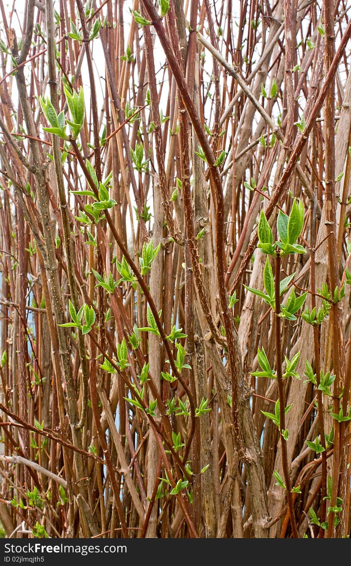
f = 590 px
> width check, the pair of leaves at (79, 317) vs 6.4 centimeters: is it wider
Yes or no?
no
